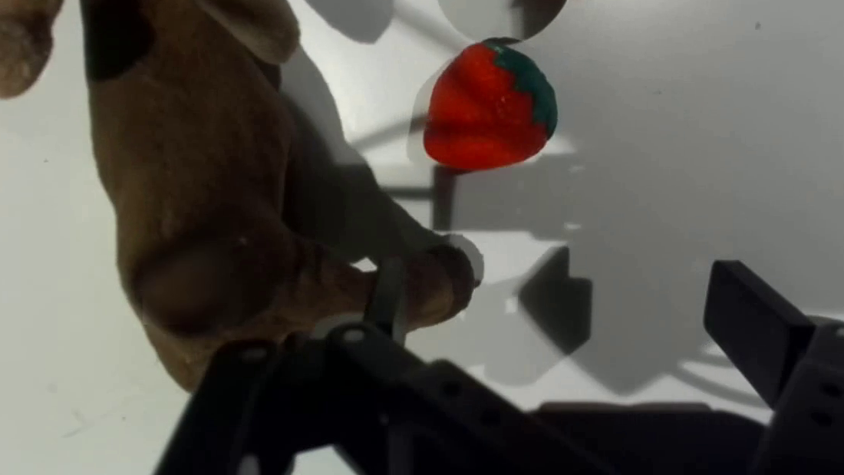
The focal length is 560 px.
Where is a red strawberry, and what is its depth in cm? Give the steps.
Location: (492, 100)
Edges: (431, 95), (555, 121)
Size in the image = √((555 − 431)² + (121 − 95)²) = 127 px
True size ≈ 4.5 cm
Distance = focal length × true size / size in the image = 560 × 4.5 / 127 = 19.8 cm
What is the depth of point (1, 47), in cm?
13.2
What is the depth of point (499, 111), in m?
0.190
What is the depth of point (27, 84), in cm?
13.7
